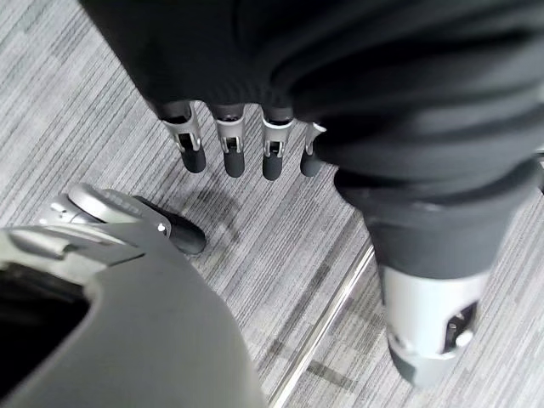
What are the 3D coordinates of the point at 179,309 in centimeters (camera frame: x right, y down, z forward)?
(-3.8, 3.5, 10.4)

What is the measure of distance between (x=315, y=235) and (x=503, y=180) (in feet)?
2.066

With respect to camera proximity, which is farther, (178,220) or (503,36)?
(178,220)

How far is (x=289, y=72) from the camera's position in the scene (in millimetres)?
65

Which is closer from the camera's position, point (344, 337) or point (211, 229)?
point (211, 229)

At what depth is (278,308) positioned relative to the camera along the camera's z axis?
67.9cm

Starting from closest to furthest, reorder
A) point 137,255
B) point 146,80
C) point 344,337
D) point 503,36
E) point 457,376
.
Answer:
point 503,36 < point 146,80 < point 137,255 < point 344,337 < point 457,376

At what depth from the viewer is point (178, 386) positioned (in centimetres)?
10.0

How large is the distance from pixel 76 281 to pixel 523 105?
0.181m

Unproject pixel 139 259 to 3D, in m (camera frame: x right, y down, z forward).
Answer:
(-0.090, 0.026, 0.173)

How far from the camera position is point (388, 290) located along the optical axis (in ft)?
0.219

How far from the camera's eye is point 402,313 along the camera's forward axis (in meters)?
0.066

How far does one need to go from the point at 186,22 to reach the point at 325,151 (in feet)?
0.153

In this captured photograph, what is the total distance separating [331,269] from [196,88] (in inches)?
26.22

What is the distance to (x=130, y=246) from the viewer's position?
0.619 feet

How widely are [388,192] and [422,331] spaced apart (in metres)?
0.036

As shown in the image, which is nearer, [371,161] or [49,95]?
[371,161]

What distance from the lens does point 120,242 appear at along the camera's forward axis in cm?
18.7

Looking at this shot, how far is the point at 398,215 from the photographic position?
61 millimetres

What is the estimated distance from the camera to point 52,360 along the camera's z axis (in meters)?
0.082

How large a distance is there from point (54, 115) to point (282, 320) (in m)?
0.659

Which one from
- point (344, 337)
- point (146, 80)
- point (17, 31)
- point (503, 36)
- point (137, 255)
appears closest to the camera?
point (503, 36)

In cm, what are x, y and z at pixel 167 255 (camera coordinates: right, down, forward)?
(-8.1, 2.7, 19.5)
